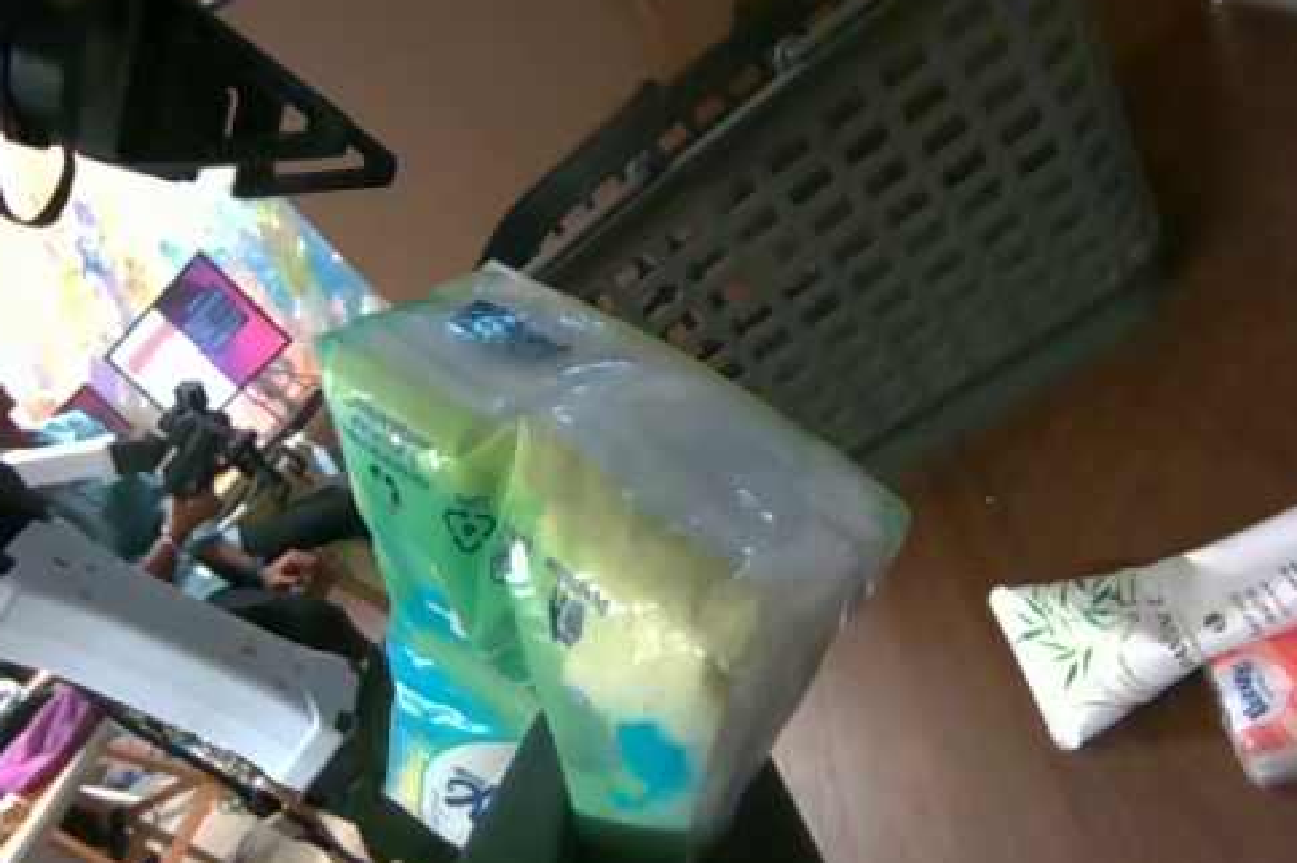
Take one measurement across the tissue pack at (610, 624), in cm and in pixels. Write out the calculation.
True size ~ 4.9 cm
Endpoints: (345, 455), (779, 732)
Apparent size = sqrt((779 - 345)**2 + (732 - 455)**2) = 515 px
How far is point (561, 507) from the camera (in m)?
0.071
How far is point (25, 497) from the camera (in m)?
0.453
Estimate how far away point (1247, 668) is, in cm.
33.7
